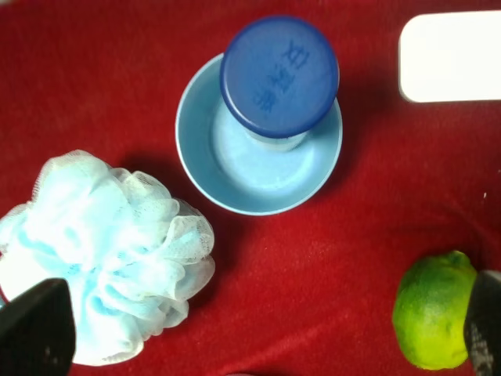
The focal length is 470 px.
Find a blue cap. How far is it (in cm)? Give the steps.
Position in the image: (279, 66)
Endpoints: (237, 119), (321, 34)
Apparent size = sqrt((321 - 237)**2 + (119 - 34)**2) = 120 px
Physical size ~ 4.8 cm
Distance = focal length * physical size / apparent size = 470 * 4.8 / 120 = 18.8 cm
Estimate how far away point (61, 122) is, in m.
0.377
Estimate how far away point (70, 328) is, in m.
0.120
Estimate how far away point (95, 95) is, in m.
0.374
